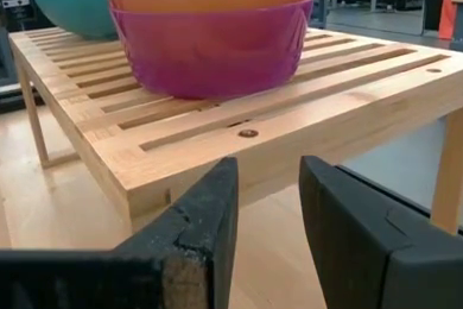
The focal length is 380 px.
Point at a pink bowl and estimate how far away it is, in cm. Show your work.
Location: (223, 55)
Edges: (127, 55), (301, 47)
Span in pixels = √((301 - 127)² + (55 - 47)²) = 174 px
Actual span ≈ 9.5 cm
Distance = focal length × actual span / span in pixels = 380 × 9.5 / 174 = 20.7 cm
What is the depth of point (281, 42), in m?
0.20
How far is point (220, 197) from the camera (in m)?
0.08
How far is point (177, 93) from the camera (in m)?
0.20
